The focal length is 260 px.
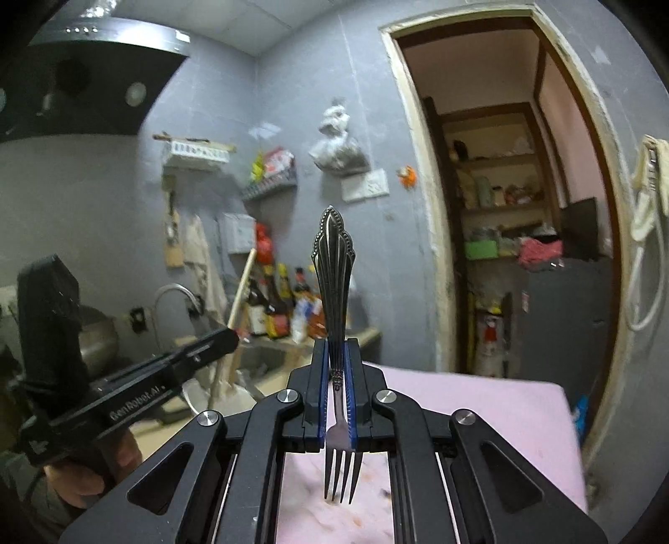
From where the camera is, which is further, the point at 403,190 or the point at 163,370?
the point at 403,190

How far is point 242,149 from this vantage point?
3.501ft

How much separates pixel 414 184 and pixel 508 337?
4.224 ft

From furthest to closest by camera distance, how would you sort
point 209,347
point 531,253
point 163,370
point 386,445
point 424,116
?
1. point 531,253
2. point 424,116
3. point 209,347
4. point 163,370
5. point 386,445

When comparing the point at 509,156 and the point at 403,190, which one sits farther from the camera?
the point at 509,156

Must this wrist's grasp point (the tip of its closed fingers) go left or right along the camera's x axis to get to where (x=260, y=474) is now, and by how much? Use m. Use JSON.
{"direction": "left", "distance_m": 0.018}

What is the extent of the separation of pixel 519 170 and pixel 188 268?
2277 mm

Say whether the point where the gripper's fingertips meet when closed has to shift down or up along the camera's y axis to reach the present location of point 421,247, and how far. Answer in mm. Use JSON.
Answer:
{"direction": "up", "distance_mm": 137}

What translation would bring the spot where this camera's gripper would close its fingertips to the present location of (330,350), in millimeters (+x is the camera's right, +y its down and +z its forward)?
(-2, -4, -14)

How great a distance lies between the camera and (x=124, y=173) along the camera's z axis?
24.64 inches

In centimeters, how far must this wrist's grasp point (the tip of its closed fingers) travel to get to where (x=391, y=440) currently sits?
6.7

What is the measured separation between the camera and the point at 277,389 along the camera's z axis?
1.730 feet

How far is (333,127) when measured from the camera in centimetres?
79.4

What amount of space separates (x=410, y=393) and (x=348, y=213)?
66.6cm

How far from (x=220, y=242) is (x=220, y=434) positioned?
102.8 centimetres

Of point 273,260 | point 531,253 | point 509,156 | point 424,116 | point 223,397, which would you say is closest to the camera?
point 223,397

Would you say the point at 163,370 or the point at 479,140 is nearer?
the point at 163,370

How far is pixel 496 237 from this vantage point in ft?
5.331

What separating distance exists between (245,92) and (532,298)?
174.0cm

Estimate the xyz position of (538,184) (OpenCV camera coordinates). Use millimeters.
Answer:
(1615, -742, 1424)

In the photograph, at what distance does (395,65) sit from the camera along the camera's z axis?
0.708 meters

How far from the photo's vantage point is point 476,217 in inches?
68.81

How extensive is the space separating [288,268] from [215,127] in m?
0.748

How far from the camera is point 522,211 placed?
1.526m

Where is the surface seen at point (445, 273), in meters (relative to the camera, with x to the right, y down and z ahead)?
(0.363, -0.020, 0.771)

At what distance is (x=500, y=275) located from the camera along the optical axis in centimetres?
168.8

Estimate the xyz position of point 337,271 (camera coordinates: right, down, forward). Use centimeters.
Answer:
(0.2, -0.3, 11.3)
